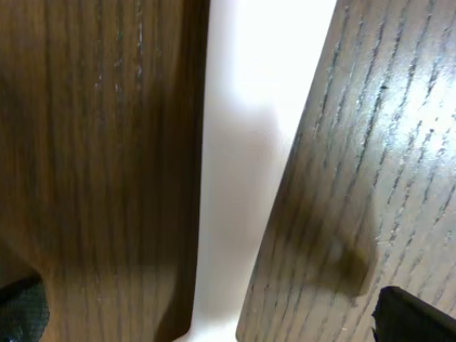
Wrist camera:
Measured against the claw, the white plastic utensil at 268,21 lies right.
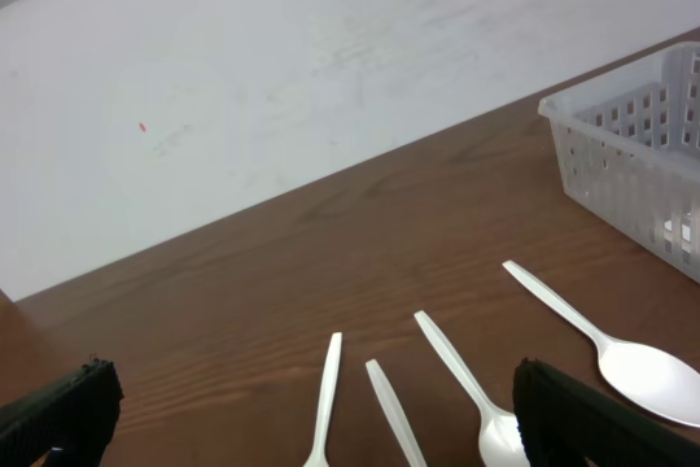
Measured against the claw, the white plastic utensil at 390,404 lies right.
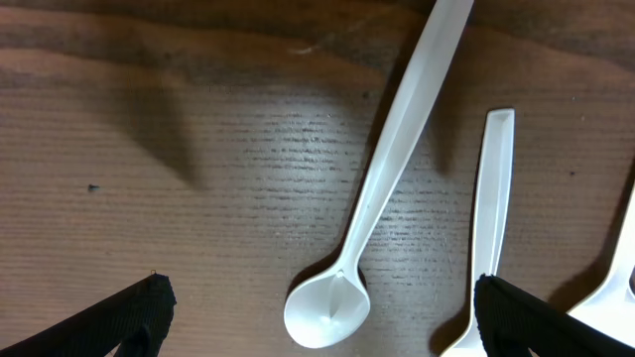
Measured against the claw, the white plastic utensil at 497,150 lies right.
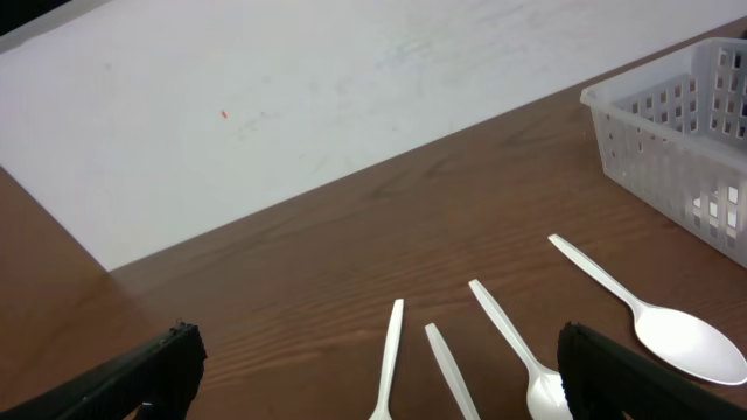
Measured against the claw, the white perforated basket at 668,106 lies right.
